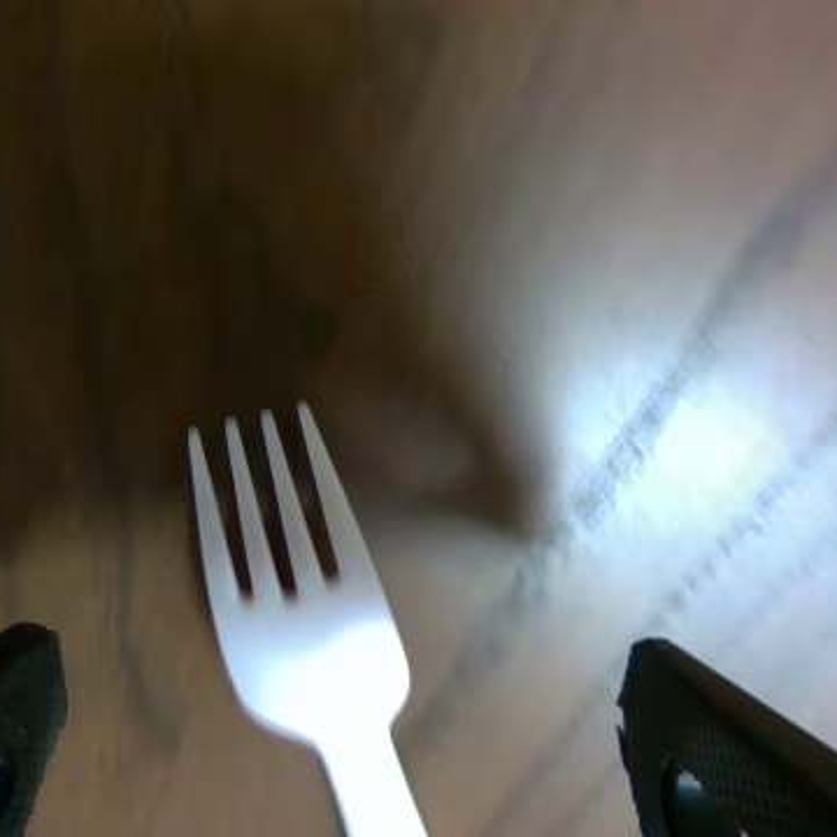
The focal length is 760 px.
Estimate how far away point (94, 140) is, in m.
0.088
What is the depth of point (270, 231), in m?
0.093
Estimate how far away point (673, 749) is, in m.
0.081
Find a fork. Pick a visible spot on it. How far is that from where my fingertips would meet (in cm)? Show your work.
Where the fingertips would meet: at (335, 692), depth ~ 9.5 cm
Fork: at (310, 642), depth ~ 11.7 cm
Forward = object depth - fingertip depth = 11.7 - 9.5 = 2.2 cm
Right of the fingertips ~ -0.4 cm
Down from the fingertips ~ 0.0 cm
Straight-line distance = sqrt(forward**2 + right**2 + down**2) = sqrt(2.2**2 + (-0.4)**2 + 0.0**2) = 2.2 cm
